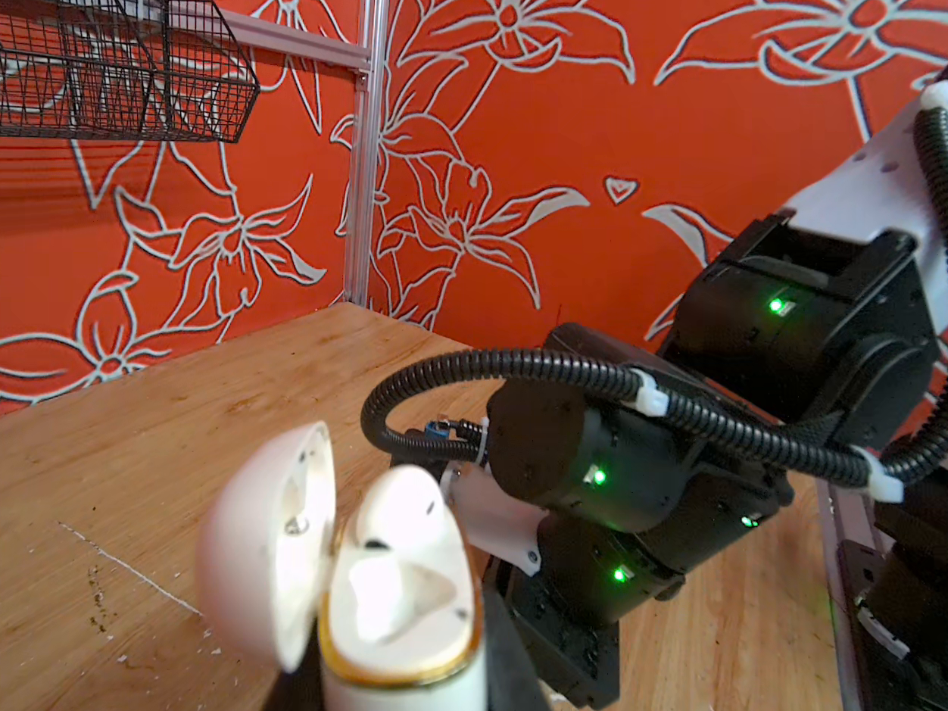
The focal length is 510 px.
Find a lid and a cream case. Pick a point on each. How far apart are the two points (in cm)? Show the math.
Lid: pixel (269, 543), depth ≈ 7.0 cm
Cream case: pixel (401, 645), depth ≈ 6.3 cm
Offset across the image ≈ 2.0 cm
Depth offset = 7.0 - 6.3 = 0.7 cm
Straight-line distance = √(offset across the image² + depth offset²) = √(2.0² + 0.7²) = 2.1 cm
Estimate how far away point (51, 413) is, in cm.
54.0
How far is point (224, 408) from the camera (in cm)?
58.2
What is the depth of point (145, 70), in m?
0.525
